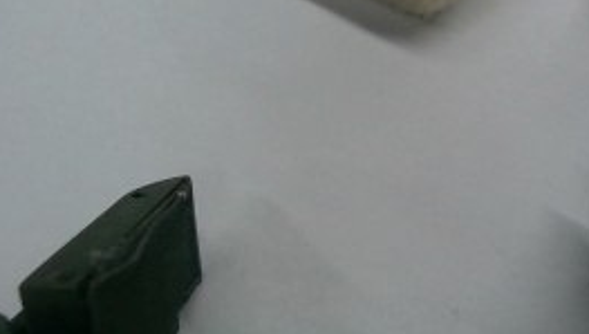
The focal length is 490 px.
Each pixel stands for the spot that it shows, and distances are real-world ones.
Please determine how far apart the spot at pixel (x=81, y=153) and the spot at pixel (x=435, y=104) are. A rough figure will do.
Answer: 8 centimetres.
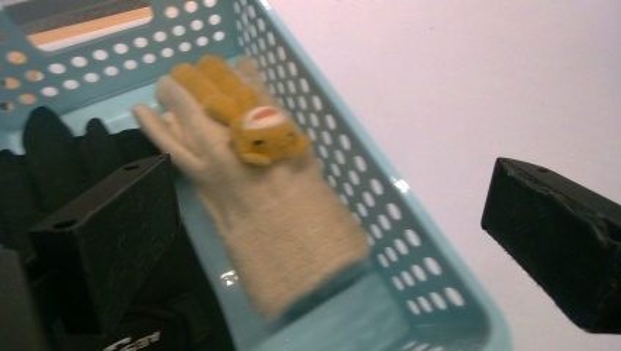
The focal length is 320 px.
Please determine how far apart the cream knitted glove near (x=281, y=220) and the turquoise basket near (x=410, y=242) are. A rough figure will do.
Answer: 7 centimetres.
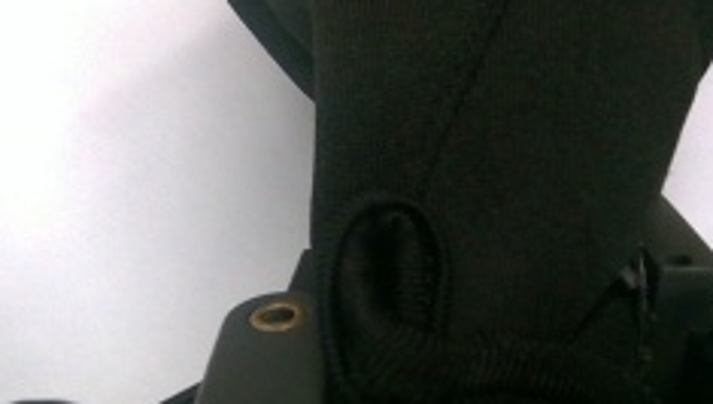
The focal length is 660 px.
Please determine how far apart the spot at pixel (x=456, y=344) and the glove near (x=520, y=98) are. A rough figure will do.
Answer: 3 centimetres.
